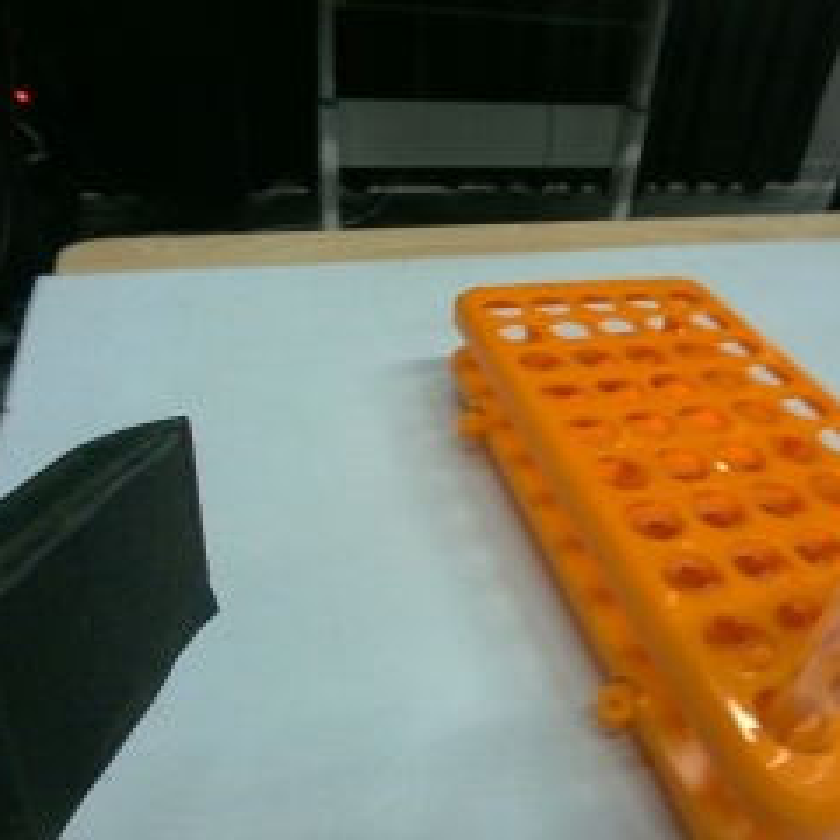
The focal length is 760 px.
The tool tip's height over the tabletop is 12.7 cm.
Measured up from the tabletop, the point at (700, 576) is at 4.6 cm.
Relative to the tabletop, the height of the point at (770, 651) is 4.8 cm.
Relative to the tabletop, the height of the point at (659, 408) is 4.8 cm.
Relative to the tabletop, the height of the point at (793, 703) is 4.7 cm.
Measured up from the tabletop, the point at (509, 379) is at 4.8 cm.
